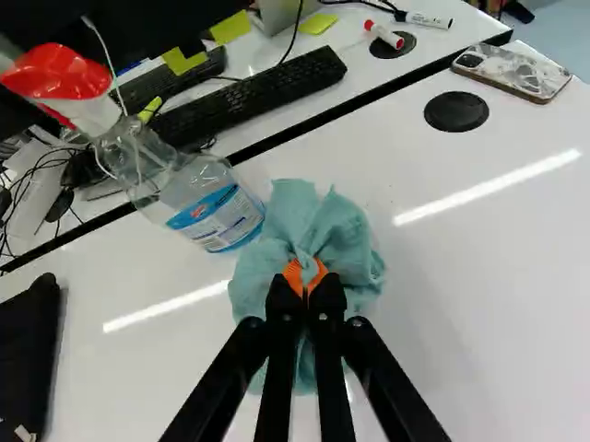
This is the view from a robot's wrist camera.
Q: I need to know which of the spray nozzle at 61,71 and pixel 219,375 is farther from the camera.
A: spray nozzle at 61,71
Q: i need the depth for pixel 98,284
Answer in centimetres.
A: 38.0
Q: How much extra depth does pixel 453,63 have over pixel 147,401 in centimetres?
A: 9.7
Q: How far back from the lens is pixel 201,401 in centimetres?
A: 8.7
